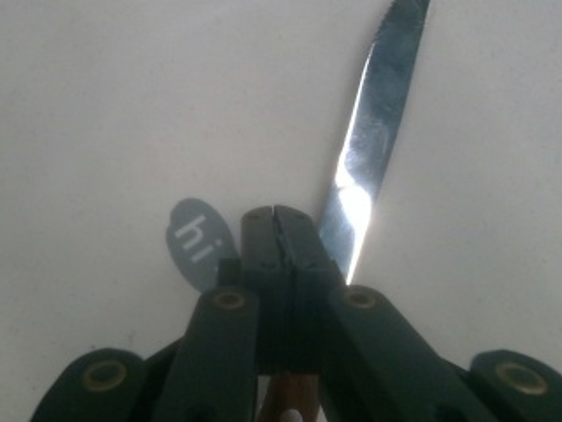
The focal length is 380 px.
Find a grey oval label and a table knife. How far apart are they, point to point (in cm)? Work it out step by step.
Grey oval label: pixel (199, 243), depth ≈ 11.7 cm
Table knife: pixel (366, 145), depth ≈ 12.2 cm
Offset in the image plane ≈ 6.1 cm
Depth offset = 12.2 − 11.7 = 0.5 cm
Total distance = √(offset in the image plane² + depth offset²) = √(6.1² + 0.5²) = 6.1 cm
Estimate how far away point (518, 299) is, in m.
0.12
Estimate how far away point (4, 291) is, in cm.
11.4
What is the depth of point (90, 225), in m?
0.12
